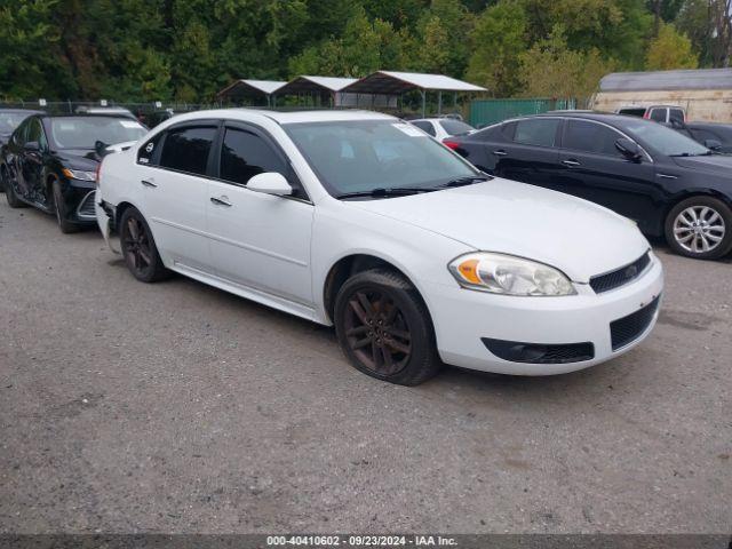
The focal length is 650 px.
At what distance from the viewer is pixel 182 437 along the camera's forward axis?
10.9ft

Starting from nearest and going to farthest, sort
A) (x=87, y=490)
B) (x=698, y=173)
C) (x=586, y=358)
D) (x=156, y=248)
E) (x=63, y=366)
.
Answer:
(x=87, y=490) < (x=586, y=358) < (x=63, y=366) < (x=156, y=248) < (x=698, y=173)

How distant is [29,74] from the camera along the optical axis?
1405 inches

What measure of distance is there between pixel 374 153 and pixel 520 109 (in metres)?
24.9

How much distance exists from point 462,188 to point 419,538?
8.52 ft

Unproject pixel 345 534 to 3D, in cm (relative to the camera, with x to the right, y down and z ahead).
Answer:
(-8, 104, 259)

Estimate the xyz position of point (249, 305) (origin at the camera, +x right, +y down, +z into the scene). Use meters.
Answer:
(-0.97, 0.26, 5.40)

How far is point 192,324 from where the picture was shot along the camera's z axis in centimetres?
498

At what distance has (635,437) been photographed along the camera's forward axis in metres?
3.29

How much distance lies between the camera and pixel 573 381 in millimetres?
3924

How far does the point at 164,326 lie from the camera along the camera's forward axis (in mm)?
4941

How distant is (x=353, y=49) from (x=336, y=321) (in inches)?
1747

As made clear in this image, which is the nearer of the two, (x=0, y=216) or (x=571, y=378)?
(x=571, y=378)

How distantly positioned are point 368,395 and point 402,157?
1.85m

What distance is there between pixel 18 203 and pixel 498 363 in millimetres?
9367

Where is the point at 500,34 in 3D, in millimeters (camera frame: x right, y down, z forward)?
(9455, -16858, 45562)

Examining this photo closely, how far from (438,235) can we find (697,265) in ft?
14.4

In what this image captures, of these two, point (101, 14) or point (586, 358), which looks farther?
point (101, 14)

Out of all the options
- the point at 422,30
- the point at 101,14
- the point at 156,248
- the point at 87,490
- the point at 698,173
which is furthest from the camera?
the point at 422,30

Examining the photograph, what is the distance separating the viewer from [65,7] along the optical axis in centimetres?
3603

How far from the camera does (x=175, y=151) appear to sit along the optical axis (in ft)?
17.6

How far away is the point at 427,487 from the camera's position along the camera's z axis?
9.45 ft

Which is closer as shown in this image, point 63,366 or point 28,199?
point 63,366
